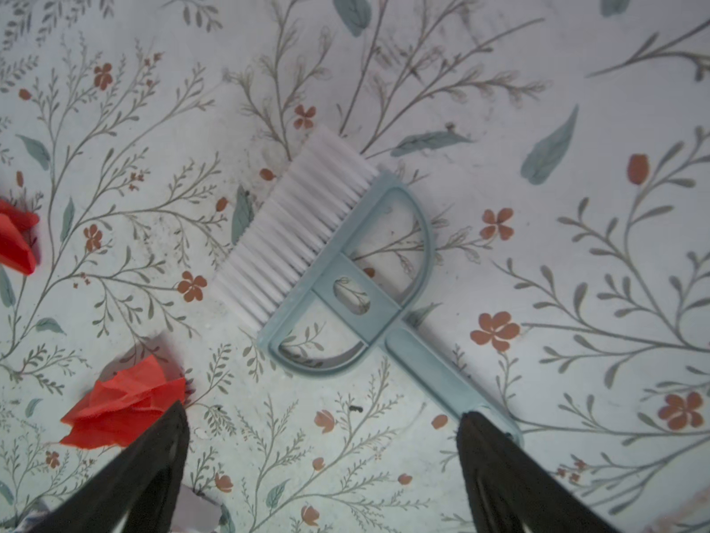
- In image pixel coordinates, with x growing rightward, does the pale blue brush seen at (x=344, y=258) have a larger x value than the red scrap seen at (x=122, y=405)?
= yes
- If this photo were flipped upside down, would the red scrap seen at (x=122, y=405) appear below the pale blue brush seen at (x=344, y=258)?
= no
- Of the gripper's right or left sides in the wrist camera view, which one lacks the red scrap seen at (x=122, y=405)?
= right
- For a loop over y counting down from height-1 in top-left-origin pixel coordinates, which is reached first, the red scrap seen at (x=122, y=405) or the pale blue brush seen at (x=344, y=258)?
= the red scrap
